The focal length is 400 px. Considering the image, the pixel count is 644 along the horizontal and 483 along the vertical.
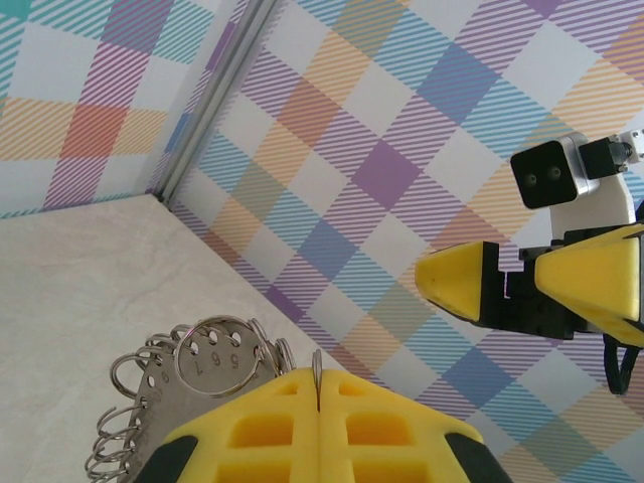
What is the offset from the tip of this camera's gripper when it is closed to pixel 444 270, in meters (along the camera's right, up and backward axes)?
(0.088, 0.016, -0.183)

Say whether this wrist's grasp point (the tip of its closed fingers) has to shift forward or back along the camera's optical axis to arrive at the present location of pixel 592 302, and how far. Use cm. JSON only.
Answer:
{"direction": "forward", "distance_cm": 7.2}

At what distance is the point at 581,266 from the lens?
0.169 meters

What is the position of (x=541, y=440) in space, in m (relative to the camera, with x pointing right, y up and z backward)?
(0.394, -0.345, -0.682)

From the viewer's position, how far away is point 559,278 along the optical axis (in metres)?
0.172

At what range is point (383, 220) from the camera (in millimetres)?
692

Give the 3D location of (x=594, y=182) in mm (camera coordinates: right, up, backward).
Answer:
(172, 37, -242)

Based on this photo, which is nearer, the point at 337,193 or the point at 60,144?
the point at 60,144

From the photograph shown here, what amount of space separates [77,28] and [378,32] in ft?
1.380

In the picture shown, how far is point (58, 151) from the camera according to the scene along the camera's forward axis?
543mm

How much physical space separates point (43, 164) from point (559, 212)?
0.611 m

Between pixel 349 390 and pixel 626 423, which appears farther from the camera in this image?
pixel 626 423

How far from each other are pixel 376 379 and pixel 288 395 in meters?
0.740

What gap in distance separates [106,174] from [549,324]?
0.663m

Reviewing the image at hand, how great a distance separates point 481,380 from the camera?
69.6 cm

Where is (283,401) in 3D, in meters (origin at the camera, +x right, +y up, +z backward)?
(-0.006, -0.030, -0.074)

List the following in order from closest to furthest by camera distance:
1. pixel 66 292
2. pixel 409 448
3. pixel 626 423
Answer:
pixel 409 448 < pixel 66 292 < pixel 626 423

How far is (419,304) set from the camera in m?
0.705

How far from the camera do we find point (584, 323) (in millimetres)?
242

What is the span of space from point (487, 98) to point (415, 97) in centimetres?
10.8

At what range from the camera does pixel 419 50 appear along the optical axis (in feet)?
1.998

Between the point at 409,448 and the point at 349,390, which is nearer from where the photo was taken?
the point at 409,448

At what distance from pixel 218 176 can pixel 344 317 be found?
371 millimetres

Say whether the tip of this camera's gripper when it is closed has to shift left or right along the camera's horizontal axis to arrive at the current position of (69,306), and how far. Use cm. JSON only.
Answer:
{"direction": "left", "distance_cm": 30.0}

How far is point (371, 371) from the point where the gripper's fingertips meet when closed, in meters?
0.716

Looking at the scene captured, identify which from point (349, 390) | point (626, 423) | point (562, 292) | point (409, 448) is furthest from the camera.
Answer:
point (626, 423)

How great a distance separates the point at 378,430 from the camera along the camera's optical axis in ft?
0.238
